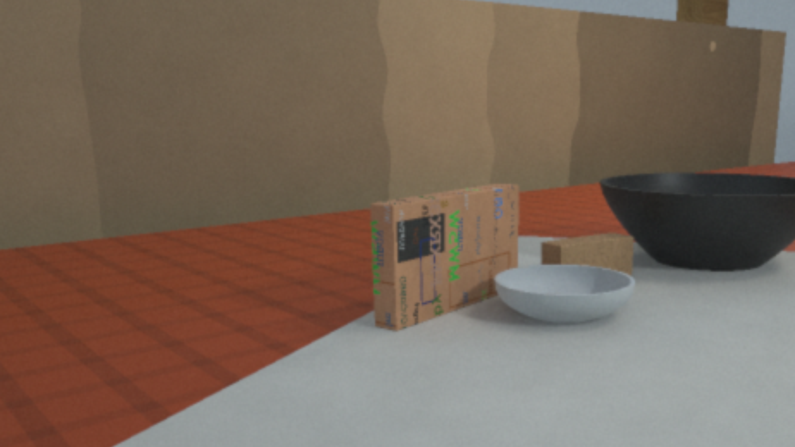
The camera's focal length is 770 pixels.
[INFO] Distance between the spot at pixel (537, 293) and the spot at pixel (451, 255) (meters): 0.064 m
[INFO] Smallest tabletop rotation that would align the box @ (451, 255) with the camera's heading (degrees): 42°
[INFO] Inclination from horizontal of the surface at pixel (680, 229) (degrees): 54°
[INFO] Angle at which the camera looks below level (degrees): 9°
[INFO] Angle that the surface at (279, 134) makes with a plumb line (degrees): 0°
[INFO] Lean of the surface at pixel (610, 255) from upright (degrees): 0°
